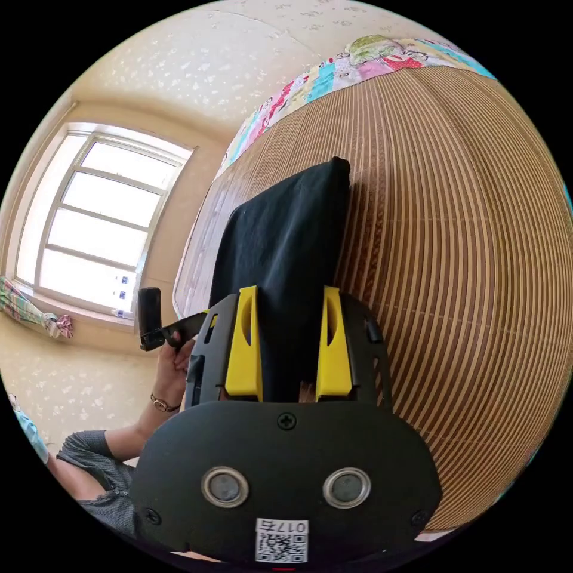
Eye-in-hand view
[request] If you measured straight from pixel x=342, y=286 to pixel x=386, y=179 with a ruler, what would you get? Roughly is fine. Spell it out.
[reply] twelve centimetres
[request] Verify: pixel x=342, y=286 has smaller depth from the camera than pixel x=149, y=269. Reply YES or NO.
[reply] YES
[request] Would you say pixel x=362, y=207 sits under 30 centimetres away from the camera? Reply YES or NO.
[reply] YES
[request] Tell me the distance from the viewpoint to pixel x=141, y=270. Roughly is fine. Spell it out.
[reply] one hundred fourteen centimetres
